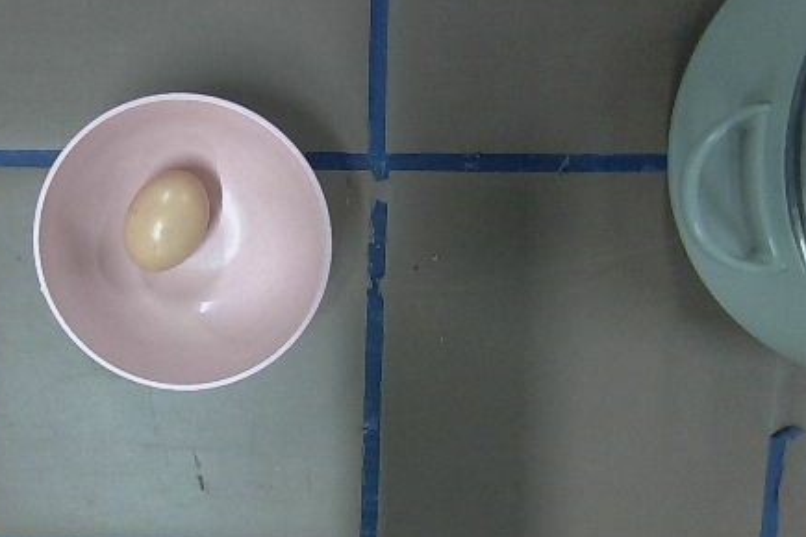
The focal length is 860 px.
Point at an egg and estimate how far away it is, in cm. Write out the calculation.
Pixel: (167, 219)
Endpoints: (166, 173), (166, 269)
Size in the image = 269 - 173 = 96 px
Real size ≈ 5.2 cm
Depth = focal length · real size / size in the image = 860 · 5.2 / 96 = 46.6 cm
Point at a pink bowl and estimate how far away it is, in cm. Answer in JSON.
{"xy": [201, 324], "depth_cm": 48.2}
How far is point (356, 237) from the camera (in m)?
0.492
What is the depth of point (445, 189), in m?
0.485
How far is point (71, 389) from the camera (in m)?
0.512
